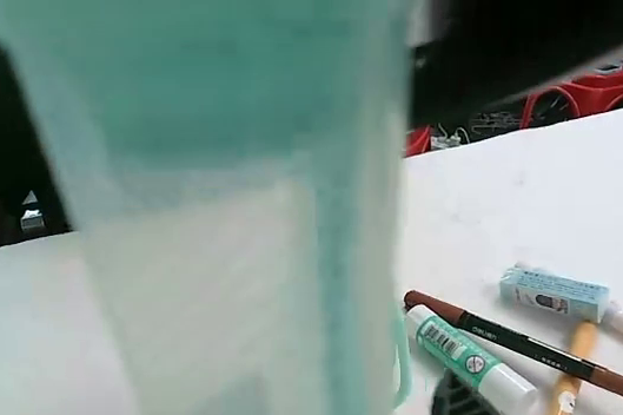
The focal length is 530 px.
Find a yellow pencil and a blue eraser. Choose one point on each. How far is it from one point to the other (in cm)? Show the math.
Yellow pencil: at (563, 407), depth ≈ 24.4 cm
Blue eraser: at (552, 294), depth ≈ 29.3 cm
Offset in the image plane ≈ 5.4 cm
Depth offset = 29.3 - 24.4 = 4.9 cm
Distance = √(offset in the image plane² + depth offset²) = √(5.4² + 4.9²) = 7.3 cm
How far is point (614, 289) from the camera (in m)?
0.308
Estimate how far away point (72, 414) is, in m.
0.267
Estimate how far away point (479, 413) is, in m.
0.102
